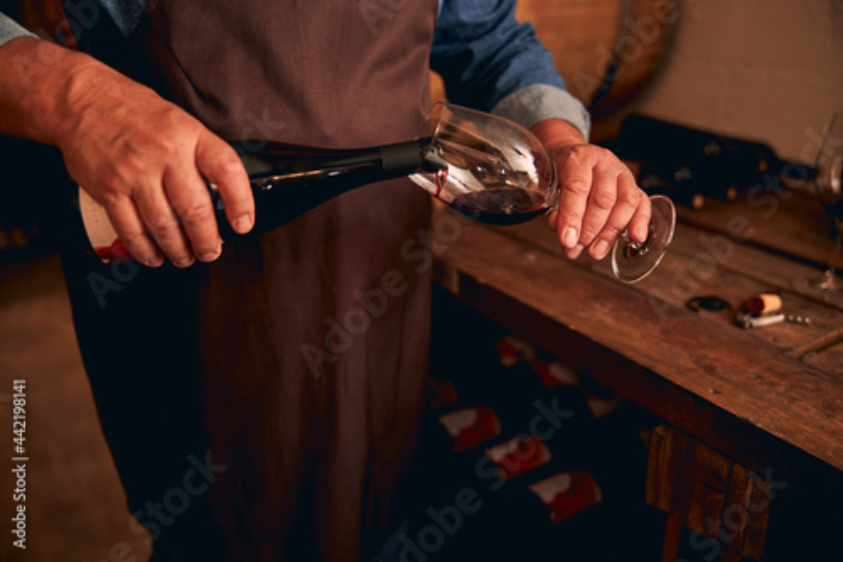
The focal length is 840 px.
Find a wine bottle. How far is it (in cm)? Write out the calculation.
Position in the image: (282, 186)
Edges: (86, 230), (427, 149)
Size in pixels = √((427 − 86)² + (230 − 149)²) = 350 px
Physical size ≈ 27.6 cm
Distance = focal length × physical size ÷ size in pixels = 840 × 27.6 ÷ 350 = 66.2 cm
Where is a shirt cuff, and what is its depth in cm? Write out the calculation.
Position in the image: (543, 107)
Edges: (498, 102), (590, 117)
Size in pixels = √((590 − 498)² + (117 − 102)²) = 93 px
Physical size ≈ 9.2 cm
Distance = focal length × physical size ÷ size in pixels = 840 × 9.2 ÷ 93 = 83.1 cm
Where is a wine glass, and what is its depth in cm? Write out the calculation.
Position in the image: (518, 181)
Edges: (430, 140), (663, 255)
Size in pixels = √((663 − 430)² + (255 − 140)²) = 260 px
Physical size ≈ 21.5 cm
Distance = focal length × physical size ÷ size in pixels = 840 × 21.5 ÷ 260 = 69.5 cm
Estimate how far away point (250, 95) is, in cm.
67.3
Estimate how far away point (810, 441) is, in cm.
67.1
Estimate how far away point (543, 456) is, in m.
1.029
